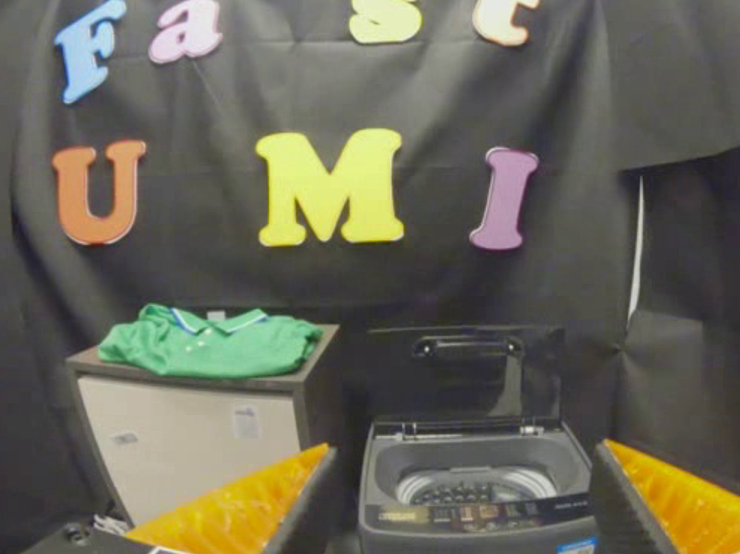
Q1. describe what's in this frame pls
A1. A green collared shirt lies on a pale-fronted cabinet beside an open top-loading washing machine, with colorful letters on a black backdrop and orange gripper fingers at the bottom.

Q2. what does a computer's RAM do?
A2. It temporarily holds the data and programs the computer is using so the processor can get to them quickly.

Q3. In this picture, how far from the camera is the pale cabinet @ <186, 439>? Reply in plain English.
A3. The scene depth at the pale cabinet @ <186, 439> is 0.623 m.

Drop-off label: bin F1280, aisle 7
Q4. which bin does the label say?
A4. Bin F1280

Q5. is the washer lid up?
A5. Yes, the lid is raised.

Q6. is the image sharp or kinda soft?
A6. It's a bit soft and low-res, but the main objects are still easy to make out.

